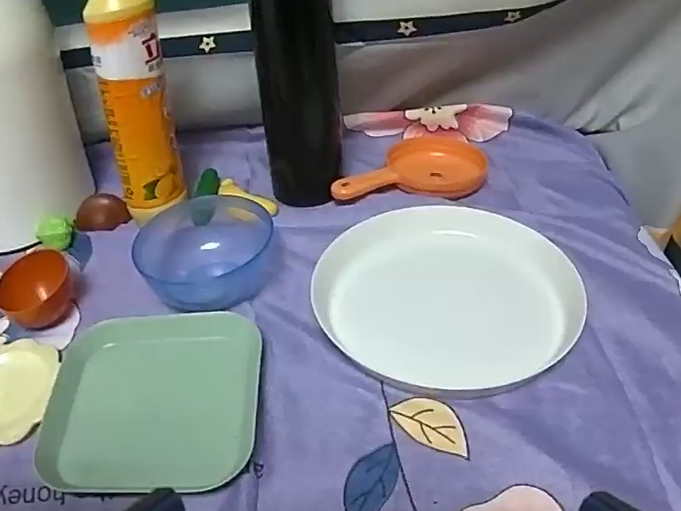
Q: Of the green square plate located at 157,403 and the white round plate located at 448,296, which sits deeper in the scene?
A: The white round plate.
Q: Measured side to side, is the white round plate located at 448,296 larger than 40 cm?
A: No.
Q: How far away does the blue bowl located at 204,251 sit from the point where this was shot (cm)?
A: 47.1 cm.
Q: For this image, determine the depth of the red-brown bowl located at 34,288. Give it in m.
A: 0.417 m.
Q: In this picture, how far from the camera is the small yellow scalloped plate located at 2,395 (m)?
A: 0.364 m.
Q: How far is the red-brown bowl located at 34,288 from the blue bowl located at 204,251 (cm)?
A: 14.2 cm.
